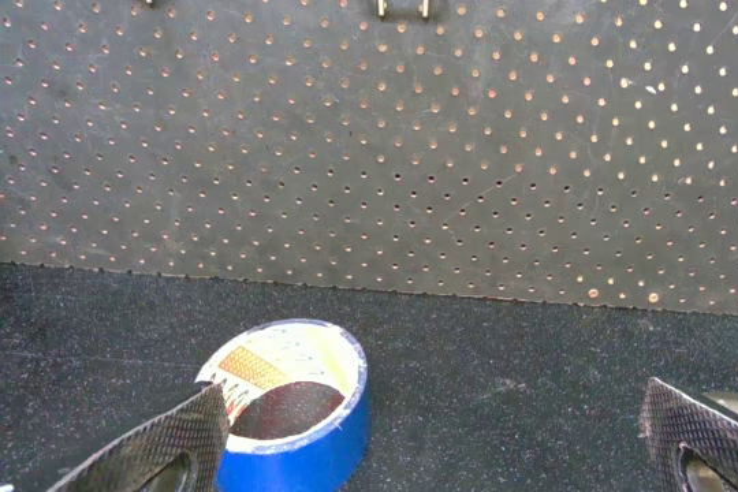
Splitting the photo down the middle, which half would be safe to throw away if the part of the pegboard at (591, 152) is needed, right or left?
Left

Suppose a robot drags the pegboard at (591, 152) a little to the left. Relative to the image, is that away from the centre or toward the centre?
Toward the centre

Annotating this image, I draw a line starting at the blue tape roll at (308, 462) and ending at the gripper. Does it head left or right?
Right

